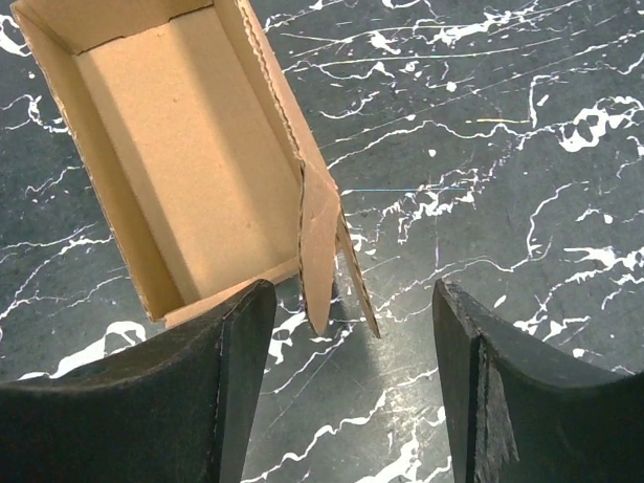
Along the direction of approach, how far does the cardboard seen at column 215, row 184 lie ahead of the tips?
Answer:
The forward offset of the cardboard seen at column 215, row 184 from the gripper's fingertips along the gripper's pointing direction is 11.4 centimeters.
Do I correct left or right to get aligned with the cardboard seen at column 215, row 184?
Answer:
To reach the cardboard seen at column 215, row 184, the hand has to go left.
